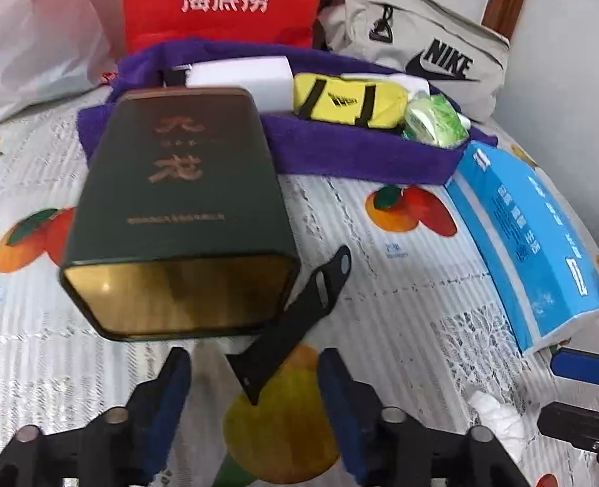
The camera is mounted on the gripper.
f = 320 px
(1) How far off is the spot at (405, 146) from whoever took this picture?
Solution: About 217 mm.
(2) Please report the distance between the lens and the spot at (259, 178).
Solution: About 111 mm.
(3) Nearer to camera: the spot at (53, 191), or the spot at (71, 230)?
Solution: The spot at (71, 230).
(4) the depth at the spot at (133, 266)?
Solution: About 80 mm.
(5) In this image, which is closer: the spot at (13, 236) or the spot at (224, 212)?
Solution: The spot at (224, 212).
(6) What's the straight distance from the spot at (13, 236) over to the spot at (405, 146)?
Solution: About 273 mm.
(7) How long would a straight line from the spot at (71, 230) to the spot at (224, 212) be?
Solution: About 51 mm.
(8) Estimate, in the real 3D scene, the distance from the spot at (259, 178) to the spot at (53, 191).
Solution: About 158 mm.
